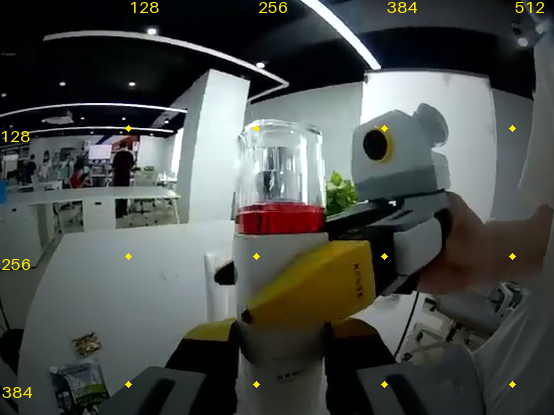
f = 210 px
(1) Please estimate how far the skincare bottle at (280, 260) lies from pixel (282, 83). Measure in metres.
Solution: Straight-line distance, the skincare bottle at (280, 260) to pixel (282, 83): 3.60 m.
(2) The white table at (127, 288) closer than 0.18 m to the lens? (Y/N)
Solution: N
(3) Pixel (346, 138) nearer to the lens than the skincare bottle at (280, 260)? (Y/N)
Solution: N
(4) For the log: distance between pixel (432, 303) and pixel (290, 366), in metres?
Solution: Pixel (290, 366) lies at a distance from pixel (432, 303) of about 2.32 m.
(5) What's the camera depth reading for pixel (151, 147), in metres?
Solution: The picture puts pixel (151, 147) at a depth of 4.98 m.
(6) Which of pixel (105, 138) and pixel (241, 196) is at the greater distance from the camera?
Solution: As for pixel (105, 138) and pixel (241, 196), the farther away is pixel (105, 138).
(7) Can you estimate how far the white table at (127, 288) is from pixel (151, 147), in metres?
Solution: The distance of pixel (151, 147) from the white table at (127, 288) is about 5.78 m.
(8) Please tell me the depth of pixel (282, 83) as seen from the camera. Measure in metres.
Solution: Pixel (282, 83) appears at a camera distance of 3.04 m.
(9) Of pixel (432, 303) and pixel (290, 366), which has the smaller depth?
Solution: Of pixel (432, 303) and pixel (290, 366), the camera is closer to pixel (290, 366).
